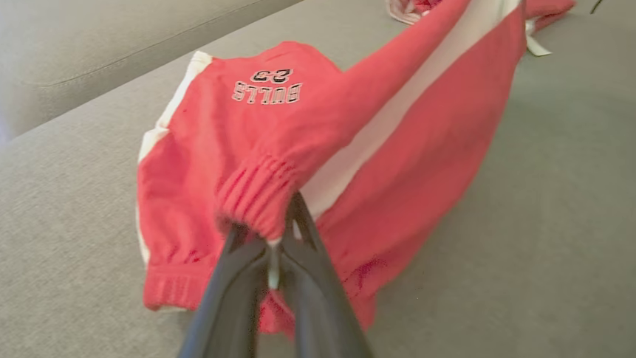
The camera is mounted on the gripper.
the depth at the spot at pixel (37, 77)? Answer: 44.5 cm.
Which of the spot at pixel (563, 23) and the spot at pixel (264, 0) is the camera farther from? Answer: The spot at pixel (264, 0).
Checking: how far is the spot at pixel (156, 28) from my camera right now? Answer: 52.6 cm.
distance camera the spot at pixel (631, 234) Answer: 26.3 cm.
Give me the range from the camera to the spot at pixel (488, 246). Answer: 23.8 cm.
